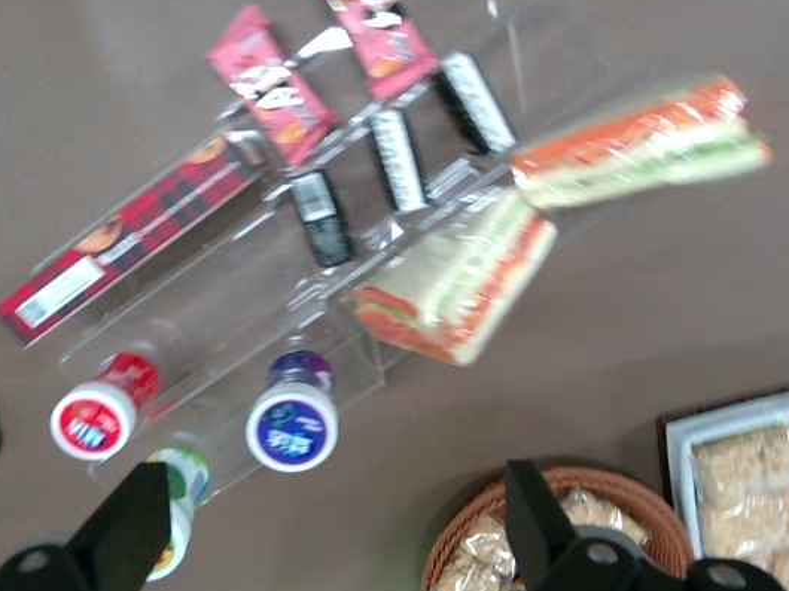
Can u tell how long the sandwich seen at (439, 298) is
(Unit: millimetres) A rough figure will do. 143 millimeters
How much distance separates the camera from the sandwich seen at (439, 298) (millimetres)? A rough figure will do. 327 millimeters
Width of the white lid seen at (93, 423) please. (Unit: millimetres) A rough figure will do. 61 millimeters
